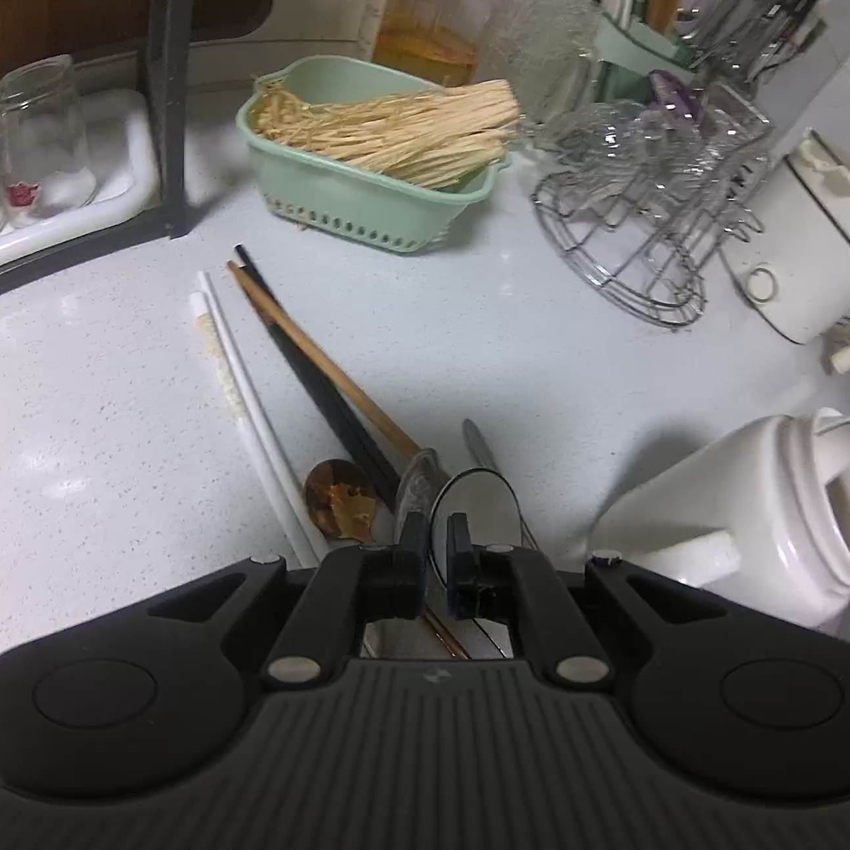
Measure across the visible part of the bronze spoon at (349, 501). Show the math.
Actual span ≈ 2.8 cm
Edges: (305, 501), (376, 501)
Span in the image = 376 - 305 = 71 px
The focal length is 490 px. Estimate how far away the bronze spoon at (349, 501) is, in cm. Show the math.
Distance = focal length * actual span / span in the image = 490 * 2.8 / 71 = 19.3 cm
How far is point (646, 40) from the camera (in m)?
0.327
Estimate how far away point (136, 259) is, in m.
0.212
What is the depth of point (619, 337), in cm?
30.7
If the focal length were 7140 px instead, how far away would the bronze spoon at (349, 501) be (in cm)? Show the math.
Distance = focal length * actual span / span in the image = 7140 * 2.8 / 71 = 281.6 cm
